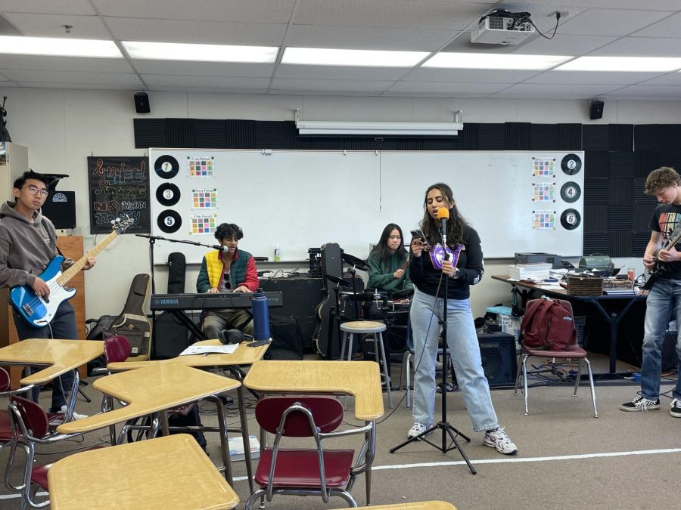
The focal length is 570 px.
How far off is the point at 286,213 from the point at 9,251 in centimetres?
296

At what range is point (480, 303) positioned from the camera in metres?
6.54

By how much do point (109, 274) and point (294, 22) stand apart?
3343 millimetres

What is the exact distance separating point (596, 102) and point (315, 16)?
4121mm

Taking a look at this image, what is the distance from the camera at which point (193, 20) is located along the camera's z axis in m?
3.86

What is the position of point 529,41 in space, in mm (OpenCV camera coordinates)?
(1468, -1665, 4398)

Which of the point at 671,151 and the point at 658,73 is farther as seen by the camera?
the point at 671,151

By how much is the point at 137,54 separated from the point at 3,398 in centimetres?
291

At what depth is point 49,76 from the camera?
519cm

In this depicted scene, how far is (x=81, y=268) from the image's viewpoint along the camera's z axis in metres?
3.92

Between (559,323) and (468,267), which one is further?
(559,323)

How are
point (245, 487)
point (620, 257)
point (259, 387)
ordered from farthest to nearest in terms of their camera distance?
point (620, 257) > point (245, 487) > point (259, 387)

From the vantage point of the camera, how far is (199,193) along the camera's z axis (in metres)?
5.91

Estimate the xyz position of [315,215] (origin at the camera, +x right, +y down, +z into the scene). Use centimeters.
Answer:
(-28, -43, 616)

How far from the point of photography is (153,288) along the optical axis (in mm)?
5773

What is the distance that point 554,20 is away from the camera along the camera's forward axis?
3.98 meters

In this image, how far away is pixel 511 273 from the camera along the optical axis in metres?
5.95

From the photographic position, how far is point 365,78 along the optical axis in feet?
17.8

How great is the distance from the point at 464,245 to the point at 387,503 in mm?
1464

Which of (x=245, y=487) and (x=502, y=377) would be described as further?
(x=502, y=377)

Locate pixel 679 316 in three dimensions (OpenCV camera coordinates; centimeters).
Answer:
(229, 42, 383)

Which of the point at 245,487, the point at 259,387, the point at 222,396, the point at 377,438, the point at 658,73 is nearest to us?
the point at 259,387

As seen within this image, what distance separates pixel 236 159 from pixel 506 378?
3.46m
